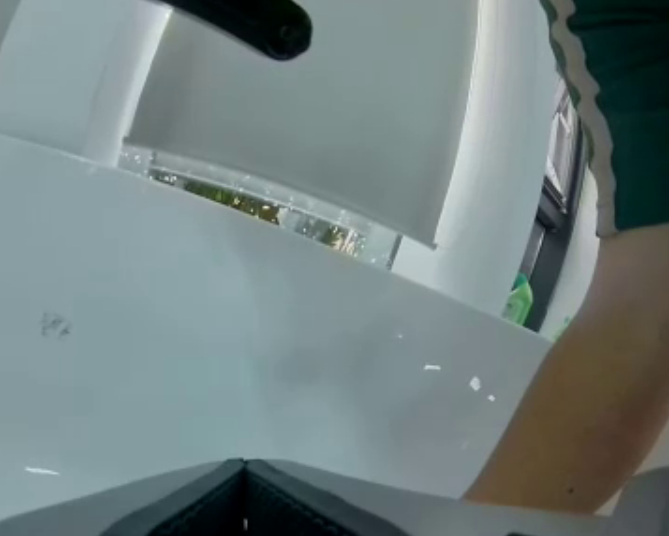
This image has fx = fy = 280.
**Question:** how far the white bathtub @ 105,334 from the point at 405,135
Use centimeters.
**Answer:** Around 75 cm.

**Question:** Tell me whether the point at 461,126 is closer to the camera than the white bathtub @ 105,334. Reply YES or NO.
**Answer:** NO

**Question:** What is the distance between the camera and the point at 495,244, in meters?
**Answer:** 0.69 m.

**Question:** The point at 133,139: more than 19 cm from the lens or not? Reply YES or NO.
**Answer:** YES

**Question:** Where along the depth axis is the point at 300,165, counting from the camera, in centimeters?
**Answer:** 61 cm, roughly.

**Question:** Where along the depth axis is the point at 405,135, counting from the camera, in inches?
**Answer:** About 28 in.

